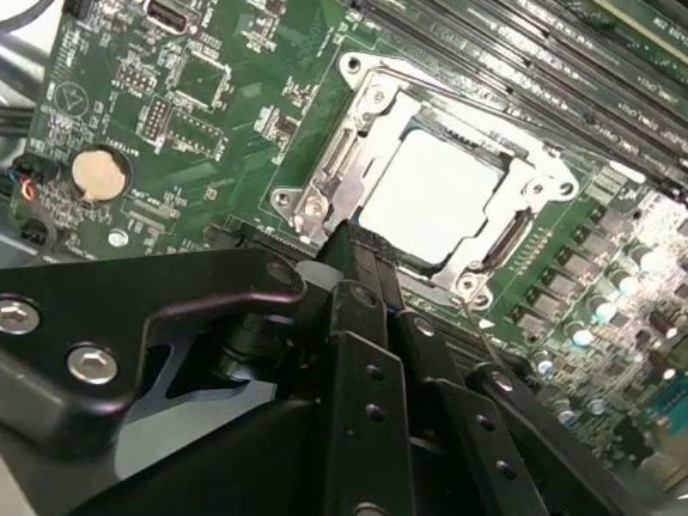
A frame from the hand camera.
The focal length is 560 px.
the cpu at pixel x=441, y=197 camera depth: 21.5 cm
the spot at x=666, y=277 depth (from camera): 24.1 cm
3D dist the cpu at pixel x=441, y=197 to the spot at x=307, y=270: 9.4 cm
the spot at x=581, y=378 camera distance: 26.3 cm
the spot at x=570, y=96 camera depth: 20.5 cm
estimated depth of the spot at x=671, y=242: 23.4 cm
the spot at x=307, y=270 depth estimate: 13.7 cm
